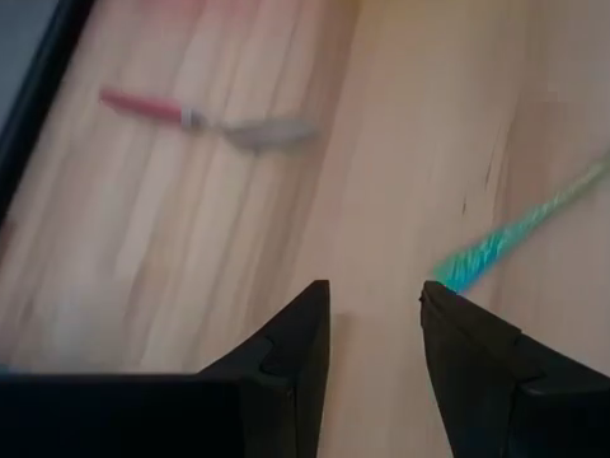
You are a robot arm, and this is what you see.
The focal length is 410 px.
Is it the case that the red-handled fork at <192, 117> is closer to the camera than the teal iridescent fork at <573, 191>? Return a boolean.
false

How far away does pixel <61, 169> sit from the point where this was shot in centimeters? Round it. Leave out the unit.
36

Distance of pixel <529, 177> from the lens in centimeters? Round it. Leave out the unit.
22

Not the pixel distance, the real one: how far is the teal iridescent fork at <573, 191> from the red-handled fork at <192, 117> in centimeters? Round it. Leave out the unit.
26

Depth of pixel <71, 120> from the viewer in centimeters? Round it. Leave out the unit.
38

